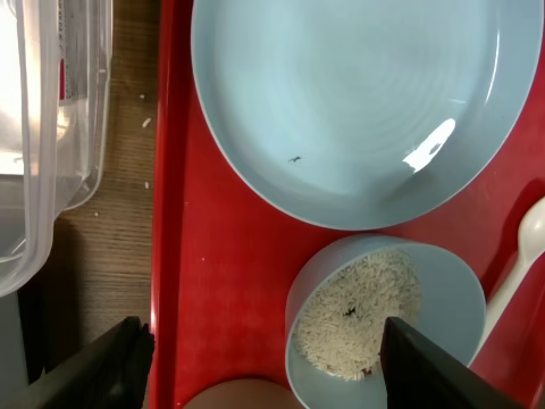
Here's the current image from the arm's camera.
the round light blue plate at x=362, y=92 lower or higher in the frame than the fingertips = higher
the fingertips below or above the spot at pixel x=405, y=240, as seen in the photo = below
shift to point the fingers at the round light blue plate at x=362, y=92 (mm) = right 54, up 39
